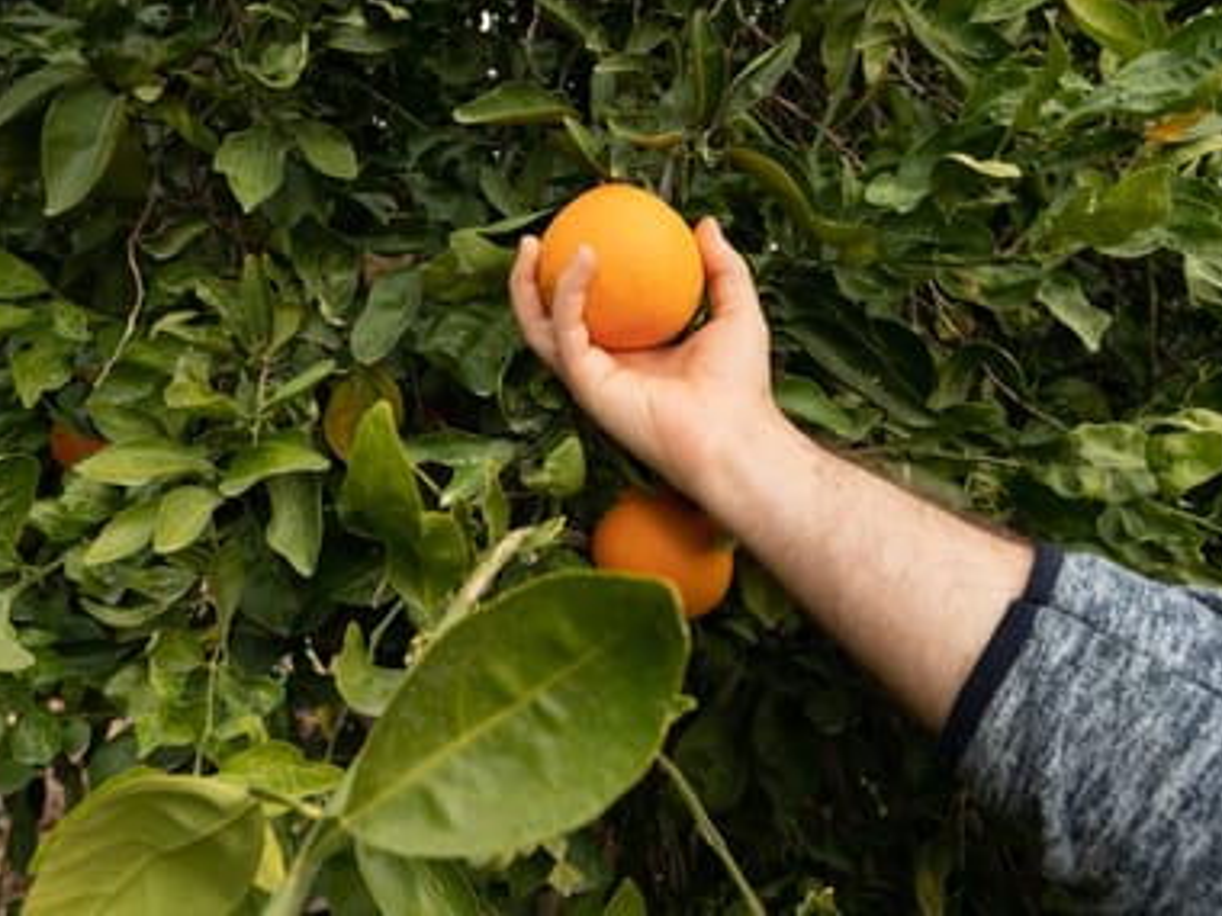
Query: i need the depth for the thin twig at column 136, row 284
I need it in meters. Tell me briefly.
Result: Estimated at 0.924 meters.
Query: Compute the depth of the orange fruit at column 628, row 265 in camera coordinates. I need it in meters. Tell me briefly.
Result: 0.771 meters.
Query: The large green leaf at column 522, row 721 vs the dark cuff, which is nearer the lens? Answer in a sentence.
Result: That would be the large green leaf.
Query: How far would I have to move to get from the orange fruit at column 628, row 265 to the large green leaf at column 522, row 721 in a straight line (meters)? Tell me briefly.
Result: Approximately 0.335 meters.
